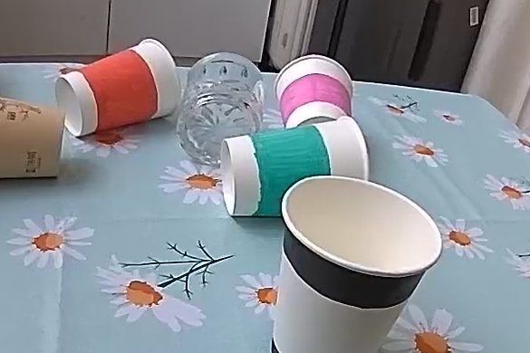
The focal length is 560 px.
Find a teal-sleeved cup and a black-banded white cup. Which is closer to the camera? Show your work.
Teal-sleeved cup: at (262, 166), depth ≈ 36.3 cm
Black-banded white cup: at (362, 243), depth ≈ 26.5 cm
Depths: 26.5 < 36.3
Answer: black-banded white cup
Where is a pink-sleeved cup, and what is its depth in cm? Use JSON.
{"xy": [312, 88], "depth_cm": 46.1}
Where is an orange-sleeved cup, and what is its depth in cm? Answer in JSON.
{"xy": [126, 88], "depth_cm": 44.2}
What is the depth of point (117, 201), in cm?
39.2
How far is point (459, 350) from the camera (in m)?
0.322
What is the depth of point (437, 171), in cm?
51.0
